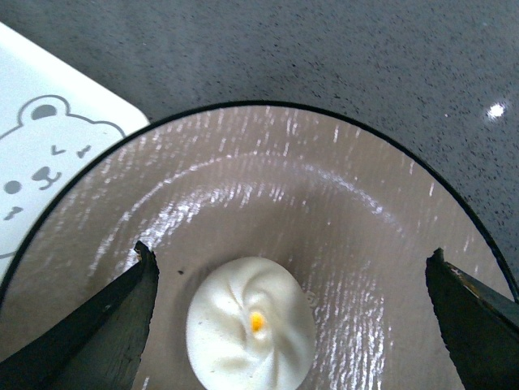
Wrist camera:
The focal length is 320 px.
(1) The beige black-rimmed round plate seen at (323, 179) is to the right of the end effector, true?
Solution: Yes
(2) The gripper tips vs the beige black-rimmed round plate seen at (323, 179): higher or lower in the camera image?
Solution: Lower
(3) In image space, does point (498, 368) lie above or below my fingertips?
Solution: Below
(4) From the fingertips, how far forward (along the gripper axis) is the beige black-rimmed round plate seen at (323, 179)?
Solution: 0.082 meters
